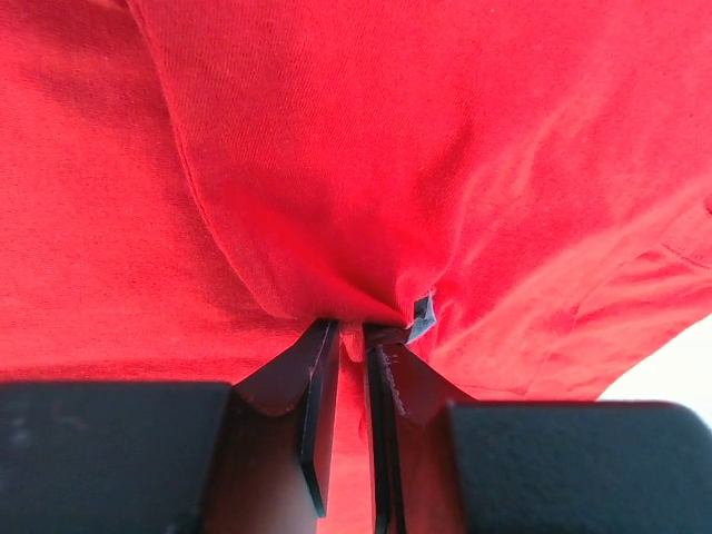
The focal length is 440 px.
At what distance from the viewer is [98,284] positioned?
120 mm

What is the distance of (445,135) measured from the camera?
118 millimetres

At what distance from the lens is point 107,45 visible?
90mm

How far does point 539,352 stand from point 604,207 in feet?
0.27

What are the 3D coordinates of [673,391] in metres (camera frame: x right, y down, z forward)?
(0.198, 0.078, 0.270)

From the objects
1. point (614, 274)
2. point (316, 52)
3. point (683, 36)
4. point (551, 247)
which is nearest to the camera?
point (316, 52)

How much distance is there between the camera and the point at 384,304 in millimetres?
140

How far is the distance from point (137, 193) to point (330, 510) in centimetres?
20.0

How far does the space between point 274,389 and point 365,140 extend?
0.07 meters

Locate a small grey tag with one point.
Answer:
(422, 315)

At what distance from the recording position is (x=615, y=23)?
111 mm

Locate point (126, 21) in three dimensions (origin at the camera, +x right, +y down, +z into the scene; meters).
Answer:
(-0.048, -0.050, 0.089)

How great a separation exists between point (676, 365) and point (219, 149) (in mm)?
277

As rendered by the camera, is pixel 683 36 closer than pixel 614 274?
Yes

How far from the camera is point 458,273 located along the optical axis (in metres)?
0.15

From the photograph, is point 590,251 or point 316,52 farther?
point 590,251

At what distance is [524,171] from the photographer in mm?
135

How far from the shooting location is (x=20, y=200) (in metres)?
0.10
